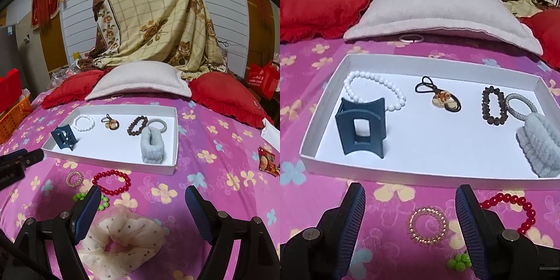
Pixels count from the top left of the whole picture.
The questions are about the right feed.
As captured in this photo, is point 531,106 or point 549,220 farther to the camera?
point 531,106

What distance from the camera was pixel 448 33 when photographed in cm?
47.4

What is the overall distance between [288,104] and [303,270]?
31.6cm

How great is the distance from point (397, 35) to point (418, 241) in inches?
16.85

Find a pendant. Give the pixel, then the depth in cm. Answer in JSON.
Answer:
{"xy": [443, 99], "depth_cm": 33.6}

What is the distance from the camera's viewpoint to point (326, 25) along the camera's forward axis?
1.511 feet

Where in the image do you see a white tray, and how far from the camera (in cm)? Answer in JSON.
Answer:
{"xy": [320, 128], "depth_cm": 27.7}

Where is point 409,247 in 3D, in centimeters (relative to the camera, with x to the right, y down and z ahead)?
(-0.9, 10.1, 20.6)

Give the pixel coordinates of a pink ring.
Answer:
(411,38)

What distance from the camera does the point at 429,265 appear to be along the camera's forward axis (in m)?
0.20

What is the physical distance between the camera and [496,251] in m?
0.07

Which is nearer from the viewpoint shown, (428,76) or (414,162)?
(414,162)

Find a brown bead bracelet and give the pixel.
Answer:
[493, 105]

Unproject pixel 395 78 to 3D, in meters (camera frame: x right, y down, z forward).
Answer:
(-0.039, -0.099, 0.373)

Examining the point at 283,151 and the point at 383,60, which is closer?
the point at 283,151

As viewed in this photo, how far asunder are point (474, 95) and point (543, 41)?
12.67 inches

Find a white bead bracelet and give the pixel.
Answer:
(373, 90)

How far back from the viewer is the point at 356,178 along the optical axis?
245 millimetres

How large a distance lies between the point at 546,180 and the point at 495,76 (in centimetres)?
21.0

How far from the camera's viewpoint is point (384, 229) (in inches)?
8.50

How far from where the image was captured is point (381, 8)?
0.44 meters

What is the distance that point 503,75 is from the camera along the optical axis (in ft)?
1.25

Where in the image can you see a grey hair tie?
(521, 108)
